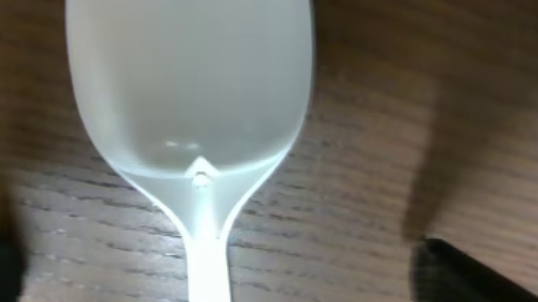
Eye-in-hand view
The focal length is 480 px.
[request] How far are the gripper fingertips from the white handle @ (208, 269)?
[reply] about 0.006 m
